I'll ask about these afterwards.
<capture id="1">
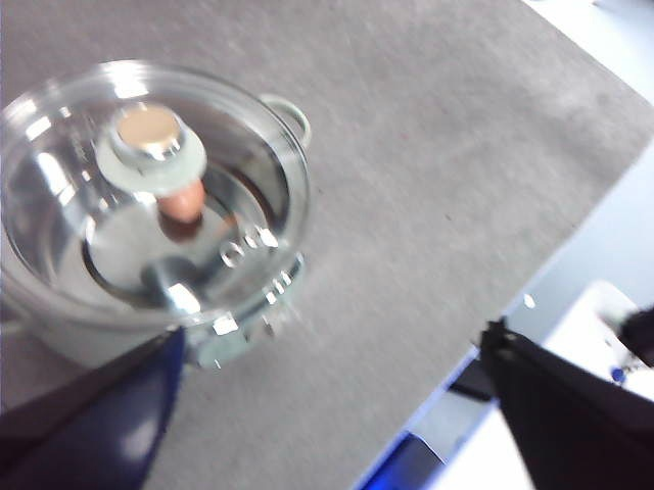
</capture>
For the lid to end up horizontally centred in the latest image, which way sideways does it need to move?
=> right
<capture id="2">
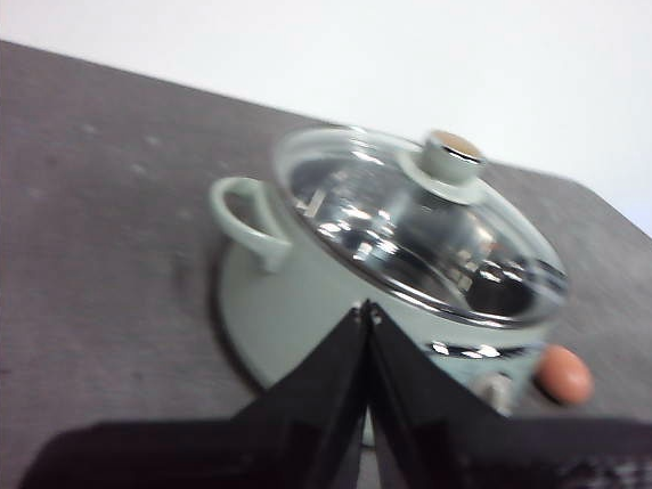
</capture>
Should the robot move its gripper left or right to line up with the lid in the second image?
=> right
